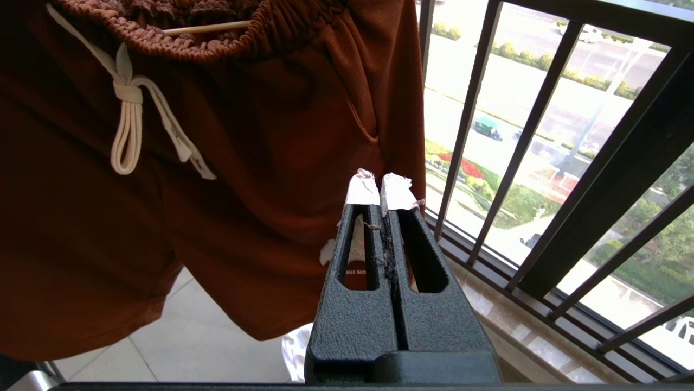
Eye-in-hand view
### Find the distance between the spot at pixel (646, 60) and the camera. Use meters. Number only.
0.522

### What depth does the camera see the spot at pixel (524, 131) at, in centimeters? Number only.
68.7

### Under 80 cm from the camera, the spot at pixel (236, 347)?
Nope

